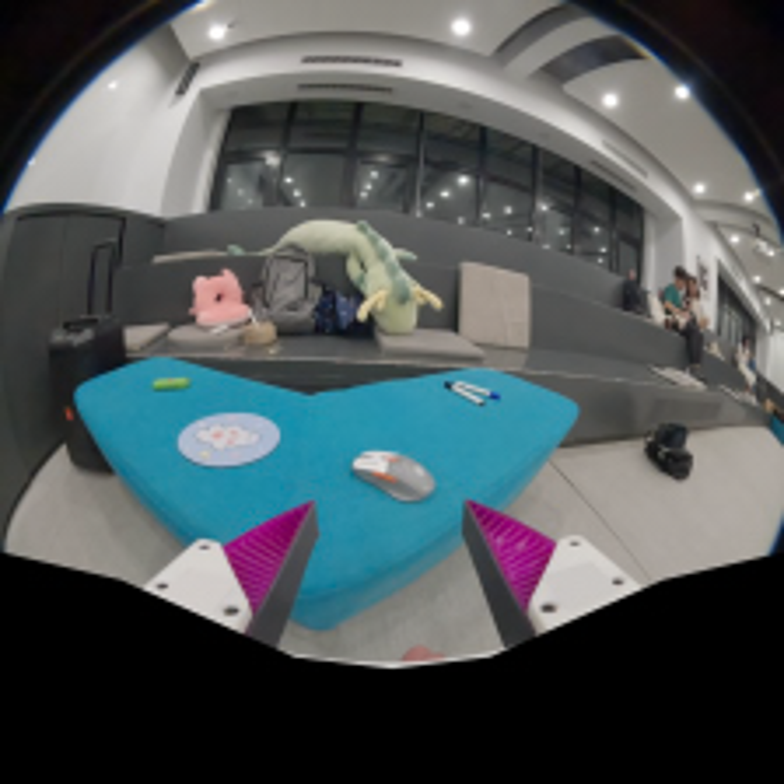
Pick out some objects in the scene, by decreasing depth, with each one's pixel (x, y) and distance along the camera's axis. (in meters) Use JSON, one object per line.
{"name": "beige cushion", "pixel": [495, 309], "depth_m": 1.638}
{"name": "dark blue bag", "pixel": [334, 309], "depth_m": 1.413}
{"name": "pink plush toy", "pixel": [218, 299], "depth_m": 1.353}
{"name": "beige cushion", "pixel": [442, 344], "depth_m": 1.340}
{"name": "gray backpack", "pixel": [285, 295], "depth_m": 1.336}
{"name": "green dragon plush toy", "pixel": [393, 299], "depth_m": 1.287}
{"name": "beige cushion", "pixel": [190, 337], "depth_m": 1.080}
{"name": "beige cushion", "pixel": [138, 337], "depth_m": 1.049}
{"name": "round blue mouse pad", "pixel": [239, 439], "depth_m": 0.495}
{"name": "white computer mouse", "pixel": [400, 477], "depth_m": 0.414}

